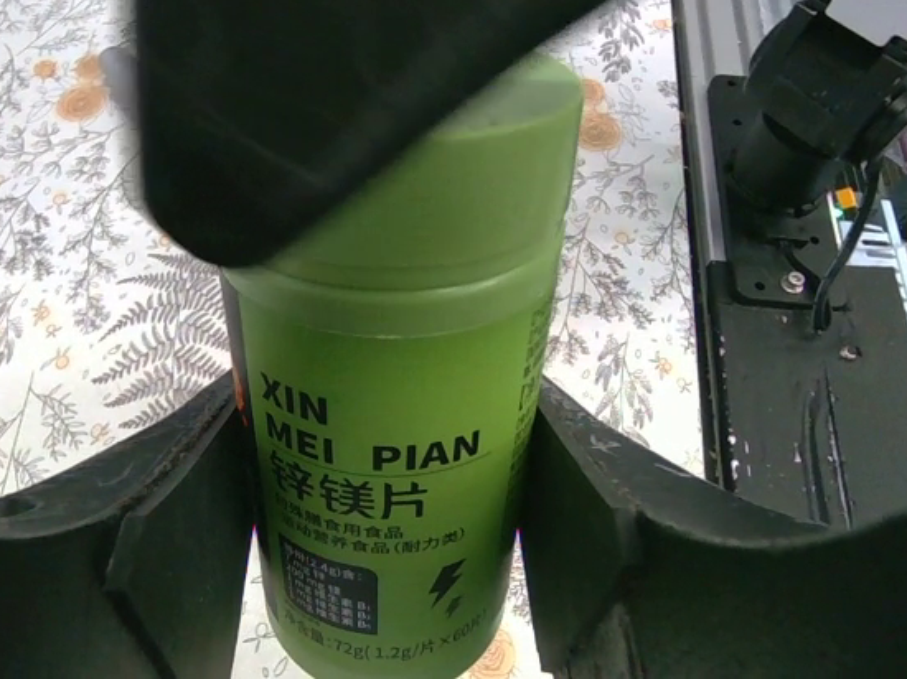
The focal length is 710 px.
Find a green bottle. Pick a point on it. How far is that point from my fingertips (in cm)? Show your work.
Where the fingertips would meet: pixel (387, 380), depth ≈ 14.9 cm
Green bottle: pixel (391, 320), depth ≈ 8.5 cm
Forward = object depth − fingertip depth = 8.5 − 14.9 = -6.4 cm
Right of the fingertips ≈ 0.1 cm
Down from the fingertips ≈ -1.5 cm
Distance = √(forward² + right² + down²) = √((-6.4)² + 0.1² + (-1.5)²) = 6.6 cm
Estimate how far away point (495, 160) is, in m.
0.076
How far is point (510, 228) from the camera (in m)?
0.082
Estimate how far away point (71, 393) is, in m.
0.443
